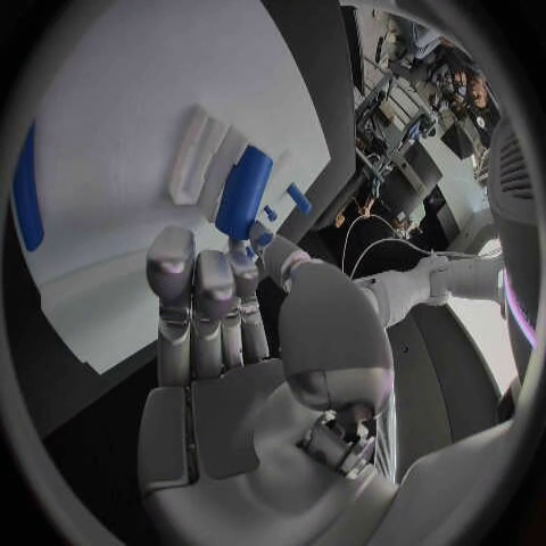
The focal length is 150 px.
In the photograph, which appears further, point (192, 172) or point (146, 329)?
point (146, 329)

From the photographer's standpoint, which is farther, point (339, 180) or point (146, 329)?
point (339, 180)

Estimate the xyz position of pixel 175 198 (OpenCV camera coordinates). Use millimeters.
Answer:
(-69, -44, 96)

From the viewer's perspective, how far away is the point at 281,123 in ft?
0.401

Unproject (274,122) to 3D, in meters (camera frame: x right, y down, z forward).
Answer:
(0.005, -0.112, 0.116)

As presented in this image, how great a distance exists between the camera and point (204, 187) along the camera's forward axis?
0.116 m

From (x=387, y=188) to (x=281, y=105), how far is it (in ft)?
4.082

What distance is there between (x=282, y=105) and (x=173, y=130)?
9.6cm

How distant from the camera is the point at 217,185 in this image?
0.115 m

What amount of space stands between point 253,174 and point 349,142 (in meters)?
0.309

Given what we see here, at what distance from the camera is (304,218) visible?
0.487 meters

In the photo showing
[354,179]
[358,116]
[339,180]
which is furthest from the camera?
[354,179]

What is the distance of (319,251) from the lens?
2473 mm

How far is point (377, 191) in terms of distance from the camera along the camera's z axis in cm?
96.2

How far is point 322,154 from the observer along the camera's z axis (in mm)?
229

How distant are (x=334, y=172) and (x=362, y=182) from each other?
3.983 feet

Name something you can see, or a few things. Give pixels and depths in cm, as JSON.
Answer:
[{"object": "white ribbed holder", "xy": [204, 158], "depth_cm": 9.2}]

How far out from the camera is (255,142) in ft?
0.399
